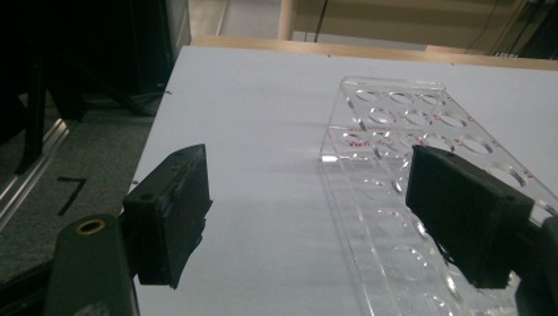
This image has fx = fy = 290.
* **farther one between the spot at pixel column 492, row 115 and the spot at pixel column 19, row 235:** spot at pixel column 19, row 235
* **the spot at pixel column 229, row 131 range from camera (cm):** 25.4
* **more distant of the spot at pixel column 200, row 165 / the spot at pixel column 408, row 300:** spot at pixel column 408, row 300
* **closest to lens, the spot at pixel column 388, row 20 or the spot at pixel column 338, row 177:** spot at pixel column 338, row 177
